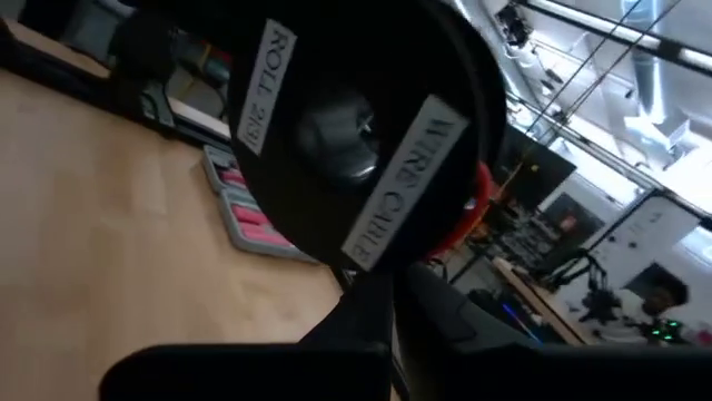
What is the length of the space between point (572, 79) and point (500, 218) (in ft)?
8.798

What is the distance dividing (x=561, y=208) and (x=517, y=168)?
2.331 meters

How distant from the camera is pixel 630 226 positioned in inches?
153.46

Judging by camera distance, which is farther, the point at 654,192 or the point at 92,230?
the point at 654,192

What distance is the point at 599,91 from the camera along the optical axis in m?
4.125

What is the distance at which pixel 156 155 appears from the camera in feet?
1.898

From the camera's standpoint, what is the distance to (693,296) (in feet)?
11.608

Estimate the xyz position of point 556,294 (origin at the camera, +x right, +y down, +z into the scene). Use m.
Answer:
(1.588, 0.741, 2.886)

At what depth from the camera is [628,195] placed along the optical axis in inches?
159.19

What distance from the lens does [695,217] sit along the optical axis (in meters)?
3.581

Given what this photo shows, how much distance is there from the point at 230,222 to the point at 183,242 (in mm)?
87

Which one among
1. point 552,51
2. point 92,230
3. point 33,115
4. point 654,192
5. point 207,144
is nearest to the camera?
point 92,230

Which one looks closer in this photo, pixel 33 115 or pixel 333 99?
pixel 333 99

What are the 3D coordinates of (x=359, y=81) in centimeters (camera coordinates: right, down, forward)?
(0.0, -2.9, 8.8)

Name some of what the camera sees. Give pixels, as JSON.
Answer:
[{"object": "small black spool", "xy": [356, 145]}]

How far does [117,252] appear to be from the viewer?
388 mm

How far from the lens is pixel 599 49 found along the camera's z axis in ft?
12.498

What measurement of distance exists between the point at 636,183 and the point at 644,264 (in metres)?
0.895
